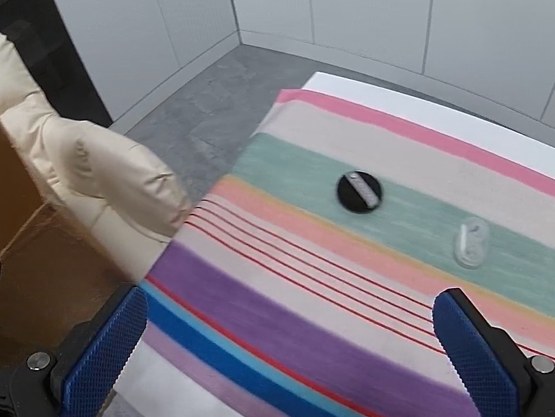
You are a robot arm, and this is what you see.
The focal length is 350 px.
Comparing the striped cloth and the black round disc, the more distant object is the black round disc.
The breadth of the black round disc is about 5 cm.
The distance of the black round disc near x=359, y=192 from the striped cloth near x=342, y=313 is about 14 cm.
